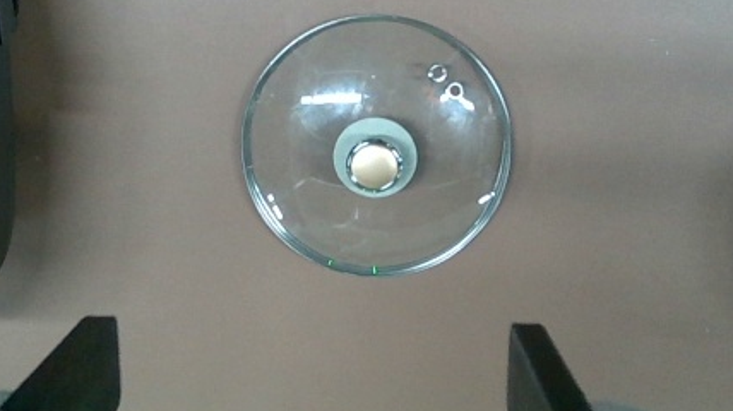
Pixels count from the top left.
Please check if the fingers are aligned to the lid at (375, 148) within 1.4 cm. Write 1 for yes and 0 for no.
0
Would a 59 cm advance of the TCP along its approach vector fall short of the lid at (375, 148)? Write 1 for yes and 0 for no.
0
